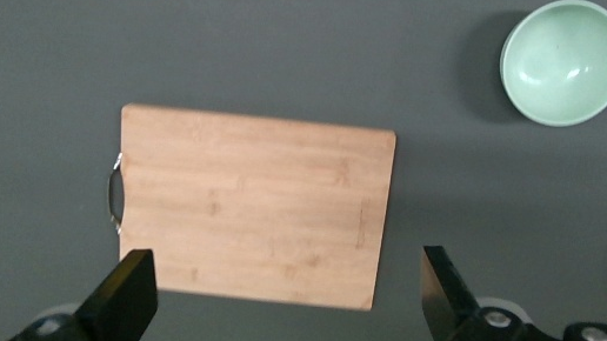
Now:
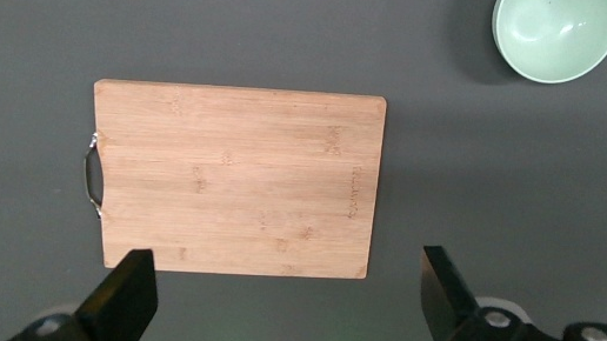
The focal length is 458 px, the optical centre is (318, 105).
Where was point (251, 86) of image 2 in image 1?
[267, 116]
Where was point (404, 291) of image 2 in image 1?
[409, 324]
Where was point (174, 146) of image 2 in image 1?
[192, 170]
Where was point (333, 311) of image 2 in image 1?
[338, 340]
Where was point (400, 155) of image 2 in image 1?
[408, 189]
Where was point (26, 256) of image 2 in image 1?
[48, 269]
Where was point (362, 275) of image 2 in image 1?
[368, 306]
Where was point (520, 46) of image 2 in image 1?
[527, 88]
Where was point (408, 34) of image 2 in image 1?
[419, 73]
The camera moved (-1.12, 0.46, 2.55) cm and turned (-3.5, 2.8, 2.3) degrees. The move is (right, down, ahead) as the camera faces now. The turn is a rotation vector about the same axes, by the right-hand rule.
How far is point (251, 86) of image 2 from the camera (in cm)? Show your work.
Same point in image 1: (267, 116)
Lens distortion: small
Without the rotation = (267, 116) rotated by (3.5, -2.8, -2.3) degrees = (244, 90)
Shift in x = 244 − 251 = -7 px, too small to triangulate
Depth by eye ≈ 52.8 cm
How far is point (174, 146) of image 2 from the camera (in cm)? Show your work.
Same point in image 1: (192, 170)
Lens distortion: small
Without the rotation = (192, 170) rotated by (3.5, -2.8, -2.3) degrees = (171, 148)
Shift in x = 171 − 174 = -3 px, too small to triangulate
Depth by eye ≈ 53.4 cm
